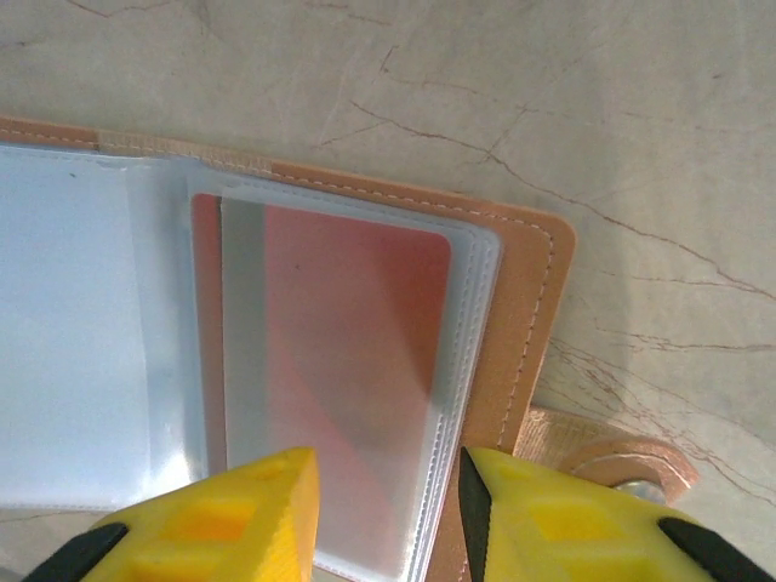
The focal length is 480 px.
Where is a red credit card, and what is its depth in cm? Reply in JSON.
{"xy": [353, 341], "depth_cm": 9.8}
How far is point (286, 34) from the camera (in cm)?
8.9
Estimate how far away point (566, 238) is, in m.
0.086
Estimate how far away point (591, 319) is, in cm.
9.1
